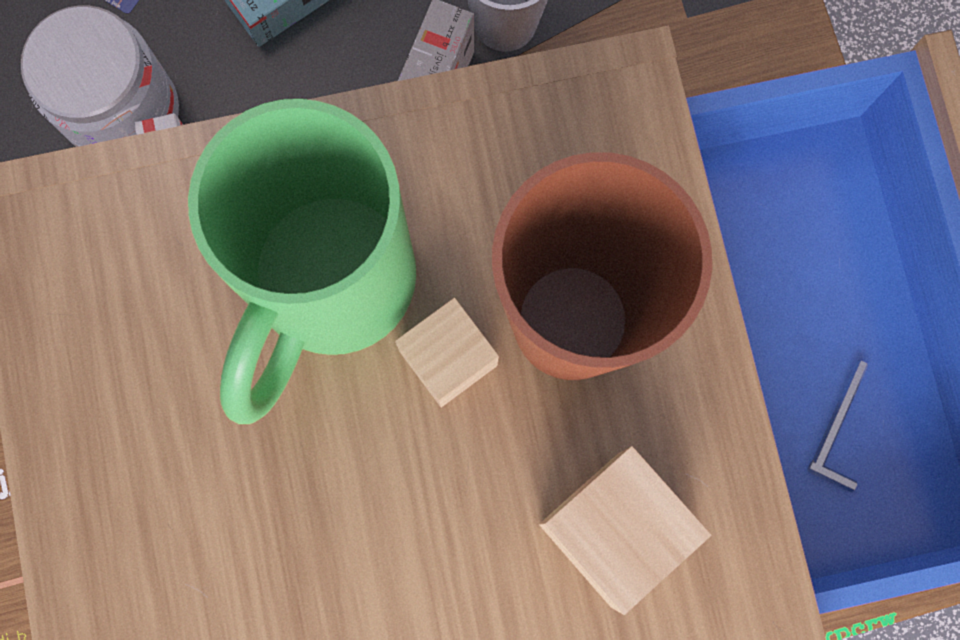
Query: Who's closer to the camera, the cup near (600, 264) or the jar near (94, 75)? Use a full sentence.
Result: Of the jar near (94, 75) and the cup near (600, 264), the one nearer the lens is the cup.
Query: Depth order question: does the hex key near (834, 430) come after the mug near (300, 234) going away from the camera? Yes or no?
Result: yes
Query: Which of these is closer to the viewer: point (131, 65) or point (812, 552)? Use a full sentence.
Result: Of the two, point (131, 65) and point (812, 552), the one nearest the camera is point (812, 552).
